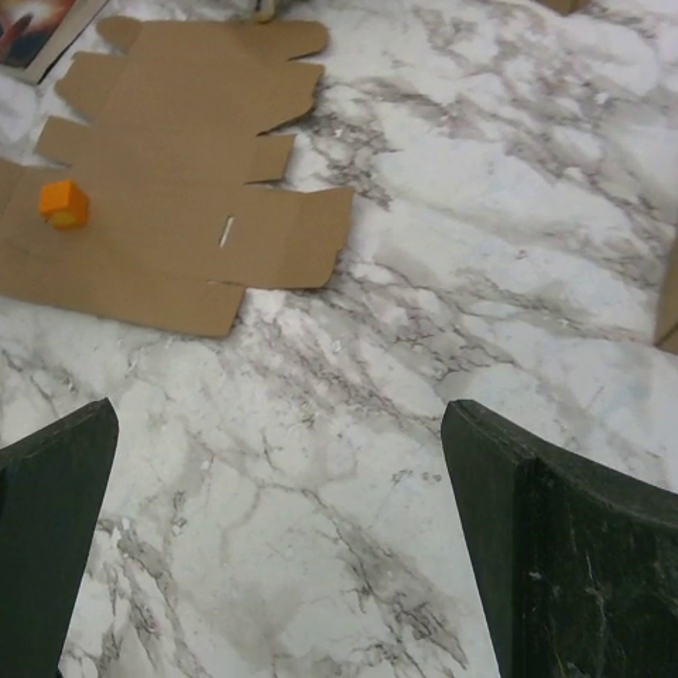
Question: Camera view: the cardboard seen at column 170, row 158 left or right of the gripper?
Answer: left

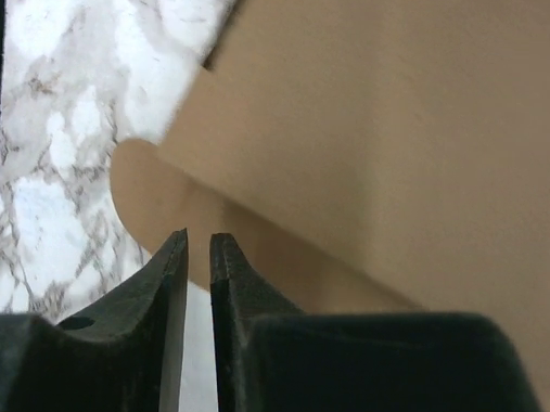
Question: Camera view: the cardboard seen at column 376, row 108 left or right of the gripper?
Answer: right

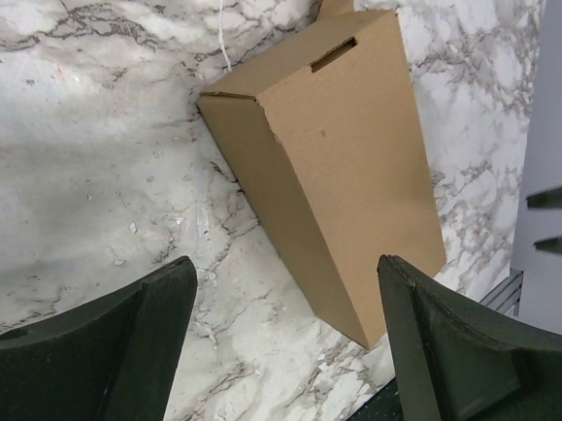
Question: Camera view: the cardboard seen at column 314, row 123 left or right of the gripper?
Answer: right

